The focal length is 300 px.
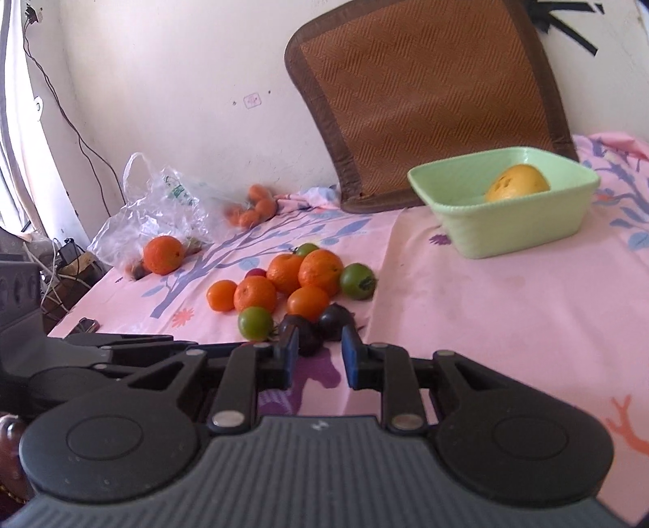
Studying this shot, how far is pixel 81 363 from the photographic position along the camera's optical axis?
0.130 metres

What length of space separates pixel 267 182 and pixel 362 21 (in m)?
0.349

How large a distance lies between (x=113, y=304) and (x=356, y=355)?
19.29 inches

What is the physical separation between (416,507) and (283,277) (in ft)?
0.782

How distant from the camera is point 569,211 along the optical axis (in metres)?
0.184

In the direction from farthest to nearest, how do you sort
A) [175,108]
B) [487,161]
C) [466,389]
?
1. [175,108]
2. [487,161]
3. [466,389]

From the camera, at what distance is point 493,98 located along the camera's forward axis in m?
0.330

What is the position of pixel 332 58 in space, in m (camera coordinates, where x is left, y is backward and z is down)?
(-0.021, -0.386, -0.313)

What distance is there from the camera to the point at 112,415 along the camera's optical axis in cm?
4.9

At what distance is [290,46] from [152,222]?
1.346ft

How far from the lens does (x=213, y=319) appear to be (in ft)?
0.942

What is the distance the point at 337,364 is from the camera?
0.619 ft

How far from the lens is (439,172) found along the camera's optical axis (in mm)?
335

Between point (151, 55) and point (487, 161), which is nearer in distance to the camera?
point (487, 161)

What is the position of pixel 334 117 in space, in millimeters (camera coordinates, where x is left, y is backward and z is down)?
(-25, -446, -234)

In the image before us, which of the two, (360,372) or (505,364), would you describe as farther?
(505,364)

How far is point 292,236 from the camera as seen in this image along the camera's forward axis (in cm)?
41.8

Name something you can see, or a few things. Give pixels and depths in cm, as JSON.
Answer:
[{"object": "dark plums", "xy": [321, 325], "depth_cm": 20.8}]
